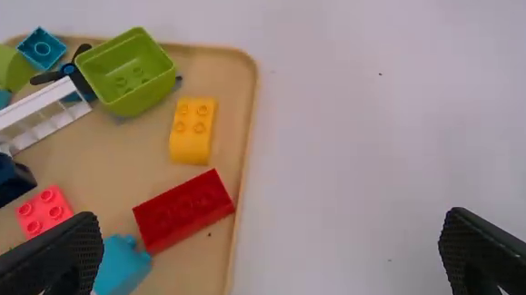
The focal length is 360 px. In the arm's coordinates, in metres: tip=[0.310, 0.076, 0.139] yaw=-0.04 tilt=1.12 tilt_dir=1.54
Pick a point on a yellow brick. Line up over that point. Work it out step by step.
Yellow brick: pixel (193, 129)
Going straight down, the gripper lands: below the picture
Error right in the picture ≈ -0.064 m
Error up in the picture ≈ 0.129 m
Picture right, in the arm's axes = (cos(yaw), sin(yaw)) = (cos(-0.04), sin(-0.04)) = (0.999, -0.040)
Picture up, in the arm's axes = (-sin(yaw), cos(yaw)) = (0.040, 0.999)
Move = error right * picture right + error up * picture up = -0.064 * (0.999, -0.040) + 0.129 * (0.040, 0.999) = (-0.059, 0.131) m
New position = tip + move = (0.310, 0.076) + (-0.059, 0.131) = (0.251, 0.207) m
Distance to move = sqrt((-0.059)^2 + 0.131^2) = 0.144 m
Lined up already (within 0.02 m)? 0.144 >= 0.02, so no
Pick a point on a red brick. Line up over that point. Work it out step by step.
Red brick: pixel (184, 211)
Going straight down, the gripper lands: below the picture
Error right in the picture ≈ -0.064 m
Error up in the picture ≈ 0.062 m
Picture right, in the arm's axes = (cos(yaw), sin(yaw)) = (cos(-0.04), sin(-0.04)) = (0.999, -0.040)
Picture up, in the arm's axes = (-sin(yaw), cos(yaw)) = (0.040, 0.999)
Move = error right * picture right + error up * picture up = -0.064 * (0.999, -0.040) + 0.062 * (0.040, 0.999) = (-0.061, 0.064) m
New position = tip + move = (0.310, 0.076) + (-0.061, 0.064) = (0.249, 0.140) m
Distance to move = sqrt((-0.061)^2 + 0.064^2) = 0.088 m
Lined up already (within 0.02 m)? 0.088 >= 0.02, so no
